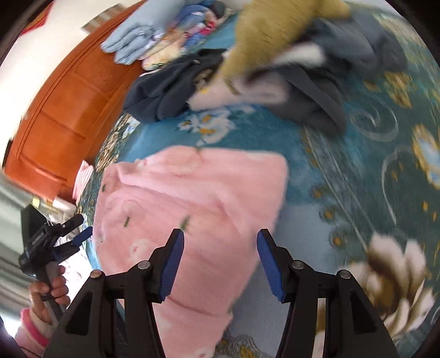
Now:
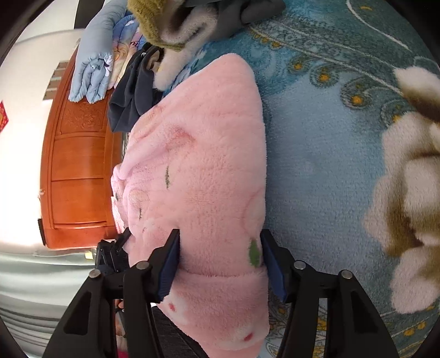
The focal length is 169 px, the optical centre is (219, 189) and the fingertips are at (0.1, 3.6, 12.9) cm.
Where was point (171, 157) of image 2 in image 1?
[197, 211]
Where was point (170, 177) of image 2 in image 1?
[190, 227]
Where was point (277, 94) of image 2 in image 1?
[292, 203]
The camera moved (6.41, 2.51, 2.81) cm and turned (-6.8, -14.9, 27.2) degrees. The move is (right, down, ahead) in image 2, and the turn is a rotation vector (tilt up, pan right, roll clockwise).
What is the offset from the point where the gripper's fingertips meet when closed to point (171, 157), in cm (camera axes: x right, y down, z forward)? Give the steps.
Same point in image 1: (197, 211)
Lens distortion: small
With the camera's turn undone = (197, 211) rotated by (6.8, 14.9, -27.2) degrees = (247, 189)
Shift in x = 247 − 171 = 76 px
Pixels from centre = 247 − 219 = 28 px
Depth = (focal length × move right − pixels from centre × move ahead) / shift = (169 × 6.41 − 28 × 2.81) / 76 = (1083.29 − 78.68) / 76 = 1004.61 / 76 = 13.2 cm
Right of the camera ≈ -3.9 cm
Down from the camera ≈ -2.6 cm
From the fingertips = (right, down, depth) − fingertips = (-3.9, -2.6, 13.2) − (0.1, 3.6, 12.9) = (-4.0, -6.2, 0.3) cm
Between the fingers? no
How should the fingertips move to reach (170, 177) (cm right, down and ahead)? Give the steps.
Same point in image 1: (190, 227)
Lens distortion: small
With the camera's turn undone = (190, 227) rotated by (6.8, 14.9, -27.2) degrees = (248, 206)
Shift in x = 248 − 170 = 78 px
Pixels from centre = 248 − 219 = 29 px
Depth = (focal length × move right − pixels from centre × move ahead) / shift = (169 × 6.41 − 29 × 2.81) / 78 = (1083.29 − 81.49) / 78 = 1001.8 / 78 = 12.8 cm
Right of the camera = (x − centre x) × depth / focal length = (170 − 219) × 12.8 / 169 = -3.7 cm
Down from the camera = (y − centre y) × depth / focal length = (177 − 189) × 12.8 / 169 = -0.9 cm
From the fingertips = (right, down, depth) − fingertips = (-3.7, -0.9, 12.8) − (0.1, 3.6, 12.9) = (-3.8, -4.5, -0.1) cm
Between the fingers? no
